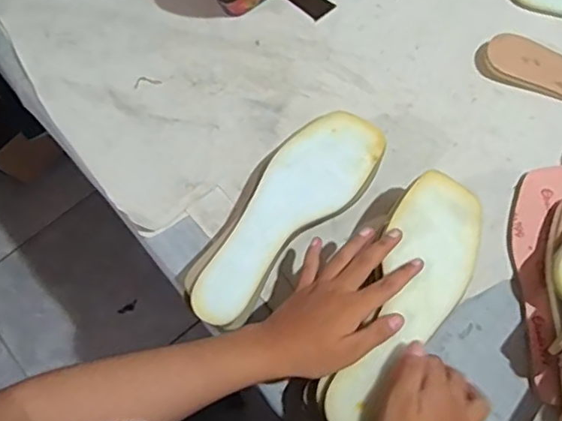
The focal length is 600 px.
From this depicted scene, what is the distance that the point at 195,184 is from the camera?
631mm

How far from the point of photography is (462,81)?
668mm

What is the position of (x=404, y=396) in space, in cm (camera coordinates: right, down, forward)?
(9.5, 14.3, 45.6)

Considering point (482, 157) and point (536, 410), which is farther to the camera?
point (482, 157)

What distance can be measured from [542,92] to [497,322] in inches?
10.20

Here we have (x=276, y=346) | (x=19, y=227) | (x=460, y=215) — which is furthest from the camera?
(x=19, y=227)

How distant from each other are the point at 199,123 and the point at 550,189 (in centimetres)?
37.9

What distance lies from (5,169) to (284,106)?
878mm

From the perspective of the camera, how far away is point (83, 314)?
1.335 metres

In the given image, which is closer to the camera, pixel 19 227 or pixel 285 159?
pixel 285 159

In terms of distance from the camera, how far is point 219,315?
538mm

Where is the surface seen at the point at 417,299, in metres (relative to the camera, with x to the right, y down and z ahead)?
(0.118, 0.077, 0.516)

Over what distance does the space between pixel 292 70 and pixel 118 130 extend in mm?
204

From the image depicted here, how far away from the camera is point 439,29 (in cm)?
68.7

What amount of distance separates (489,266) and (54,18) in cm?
55.3

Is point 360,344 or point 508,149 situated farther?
point 508,149

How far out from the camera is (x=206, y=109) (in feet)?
2.149

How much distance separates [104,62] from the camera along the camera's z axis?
66.4 centimetres

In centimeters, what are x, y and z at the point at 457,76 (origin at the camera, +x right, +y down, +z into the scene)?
(19.8, -15.0, 67.0)

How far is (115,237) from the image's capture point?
1.359 meters

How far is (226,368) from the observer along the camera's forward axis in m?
0.456

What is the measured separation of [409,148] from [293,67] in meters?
0.159

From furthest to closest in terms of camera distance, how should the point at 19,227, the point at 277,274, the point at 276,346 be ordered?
the point at 19,227, the point at 277,274, the point at 276,346
